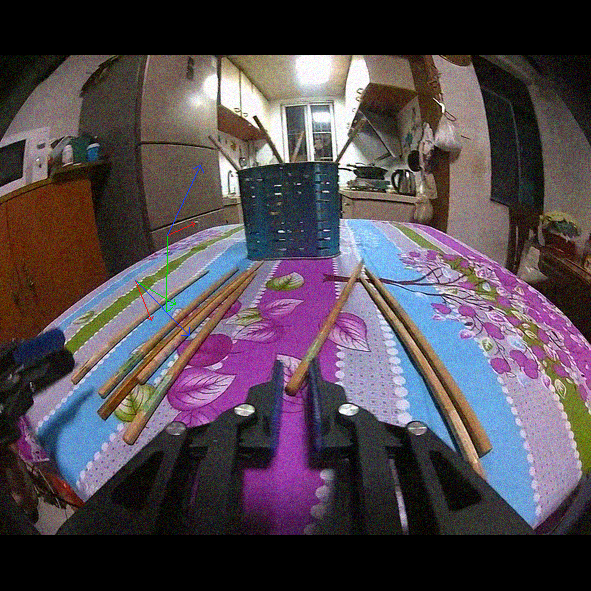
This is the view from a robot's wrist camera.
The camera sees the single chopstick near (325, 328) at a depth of 16.8 cm.
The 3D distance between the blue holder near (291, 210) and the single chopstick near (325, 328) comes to 19.9 cm.
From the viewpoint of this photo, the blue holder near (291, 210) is 29.6 cm away.
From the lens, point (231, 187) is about 232.1 cm away.
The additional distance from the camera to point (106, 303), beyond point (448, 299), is 5.9 cm.
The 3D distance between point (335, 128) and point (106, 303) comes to 364.8 cm.
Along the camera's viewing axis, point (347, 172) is 281.6 cm out.
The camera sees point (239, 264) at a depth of 33.0 cm.
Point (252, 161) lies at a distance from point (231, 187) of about 93.4 cm.
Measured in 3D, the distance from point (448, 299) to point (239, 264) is 28.1 cm.
